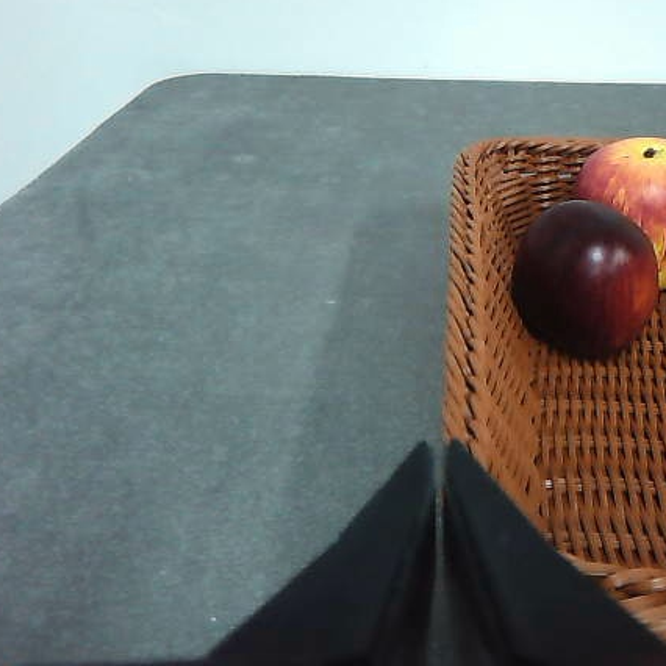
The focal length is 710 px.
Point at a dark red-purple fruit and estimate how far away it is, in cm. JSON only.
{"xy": [587, 263], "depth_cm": 29.2}
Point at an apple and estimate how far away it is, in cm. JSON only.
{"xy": [655, 180], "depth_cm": 33.4}
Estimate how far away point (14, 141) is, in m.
0.732
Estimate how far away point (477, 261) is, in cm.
28.8
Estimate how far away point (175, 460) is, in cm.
27.7
